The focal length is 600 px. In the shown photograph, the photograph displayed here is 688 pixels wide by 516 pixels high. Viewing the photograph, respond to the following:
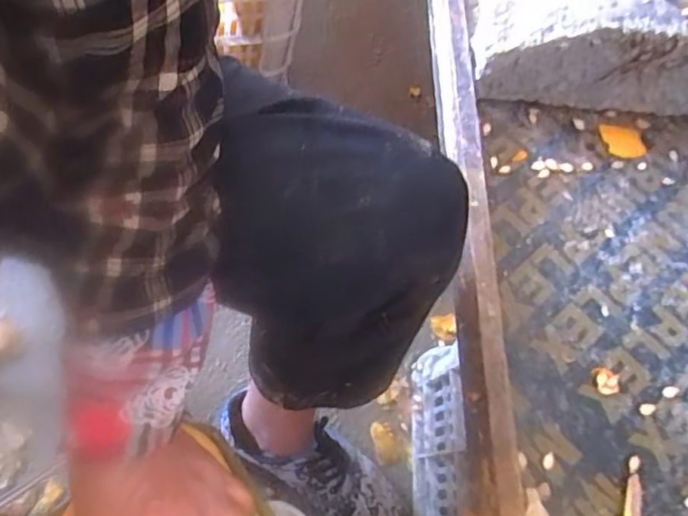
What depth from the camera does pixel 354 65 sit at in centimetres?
99.8

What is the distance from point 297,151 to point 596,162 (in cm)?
34.5

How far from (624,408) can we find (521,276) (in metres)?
0.124

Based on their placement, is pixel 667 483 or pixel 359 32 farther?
pixel 359 32

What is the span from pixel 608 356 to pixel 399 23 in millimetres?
738

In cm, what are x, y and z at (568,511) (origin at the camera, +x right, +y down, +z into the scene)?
(15.8, 18.4, 47.8)

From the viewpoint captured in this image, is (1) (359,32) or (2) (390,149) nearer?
(2) (390,149)

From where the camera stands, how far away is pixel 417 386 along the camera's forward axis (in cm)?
81.5

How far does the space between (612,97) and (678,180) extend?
9.9cm

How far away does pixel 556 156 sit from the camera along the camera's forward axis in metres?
0.581

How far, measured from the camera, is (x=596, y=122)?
0.604 m

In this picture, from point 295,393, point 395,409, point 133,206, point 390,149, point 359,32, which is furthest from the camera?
point 359,32

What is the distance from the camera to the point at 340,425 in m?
0.788

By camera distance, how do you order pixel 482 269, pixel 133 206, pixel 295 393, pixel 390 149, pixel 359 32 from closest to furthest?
pixel 133 206, pixel 390 149, pixel 482 269, pixel 295 393, pixel 359 32

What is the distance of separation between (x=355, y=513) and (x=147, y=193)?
519 millimetres

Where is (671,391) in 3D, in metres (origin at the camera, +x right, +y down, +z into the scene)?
(0.251, 0.104, 0.527)

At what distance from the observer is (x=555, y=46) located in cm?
51.9

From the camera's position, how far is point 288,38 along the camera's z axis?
0.829m

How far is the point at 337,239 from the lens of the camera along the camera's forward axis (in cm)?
35.3

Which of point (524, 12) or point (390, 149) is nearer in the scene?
point (390, 149)

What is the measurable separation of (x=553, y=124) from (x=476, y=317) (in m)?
0.224

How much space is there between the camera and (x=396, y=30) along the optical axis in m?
1.050

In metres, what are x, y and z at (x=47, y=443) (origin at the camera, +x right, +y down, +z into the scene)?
(-0.367, 0.230, 0.692)
